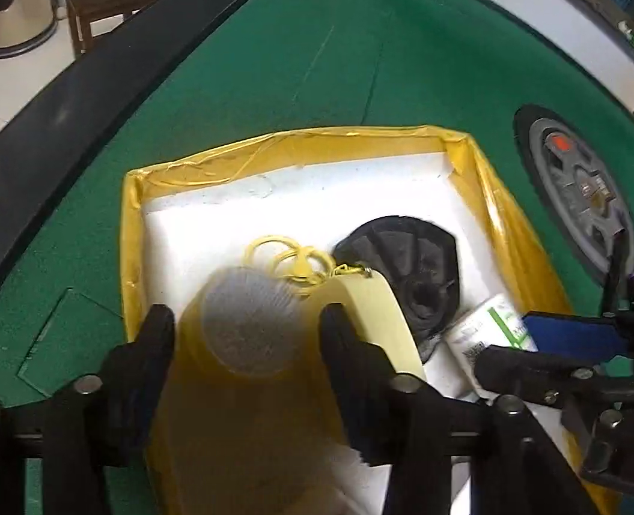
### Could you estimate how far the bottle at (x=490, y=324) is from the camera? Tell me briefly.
Roughly 145 millimetres.

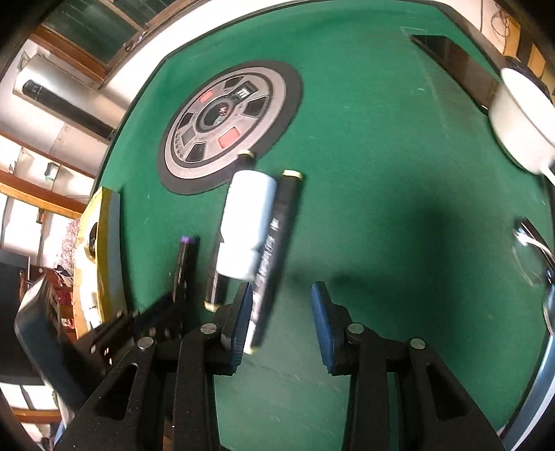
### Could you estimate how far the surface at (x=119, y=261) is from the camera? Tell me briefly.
Roughly 243 millimetres.

